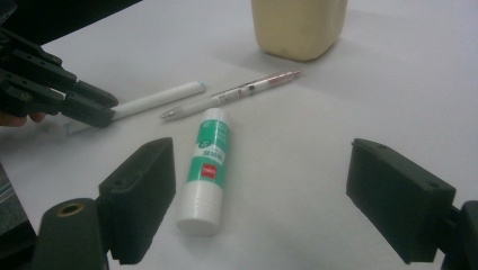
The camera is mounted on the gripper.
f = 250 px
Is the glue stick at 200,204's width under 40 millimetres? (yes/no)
yes

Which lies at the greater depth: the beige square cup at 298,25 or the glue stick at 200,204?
the beige square cup

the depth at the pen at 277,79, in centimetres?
24.4 centimetres

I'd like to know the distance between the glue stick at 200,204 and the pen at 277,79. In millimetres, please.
153 millimetres

